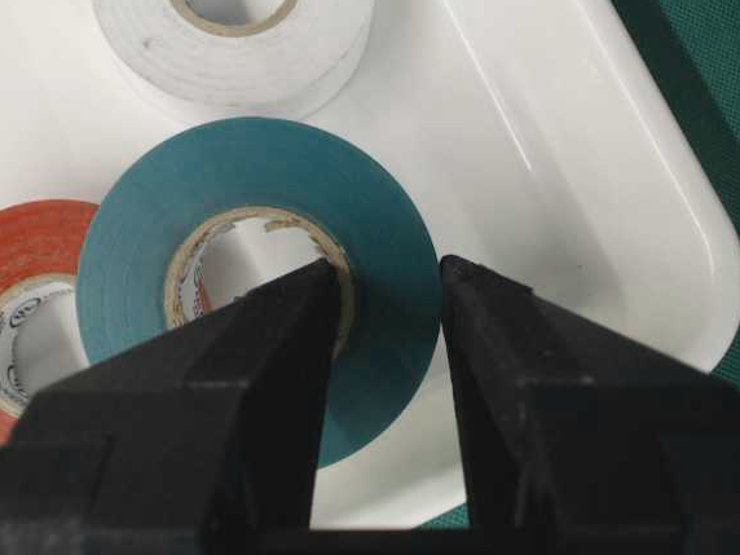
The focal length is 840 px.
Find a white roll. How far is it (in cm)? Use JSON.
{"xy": [277, 66], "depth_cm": 22.1}
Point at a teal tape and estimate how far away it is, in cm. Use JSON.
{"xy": [355, 186], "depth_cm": 15.3}
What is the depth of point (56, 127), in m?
0.23
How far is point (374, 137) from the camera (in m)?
0.24
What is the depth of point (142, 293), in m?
0.15
